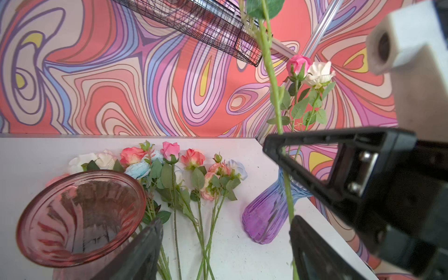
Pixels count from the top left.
Query: If the only one of the blue-purple vase seen at (266, 218) and the pink vase seen at (79, 212) left unmoved is the one nearest the lens, is the blue-purple vase seen at (266, 218) left unmoved?
Result: no
Query: Measuring sideways from the pink vase seen at (79, 212), which edge of the frame, left or right, could a ruler reach only in the longest distance?
Result: right
Query: If the gripper drifted off the pink vase seen at (79, 212) and ended up over the blue-purple vase seen at (266, 218), which way did it drift, right or left?
Result: right
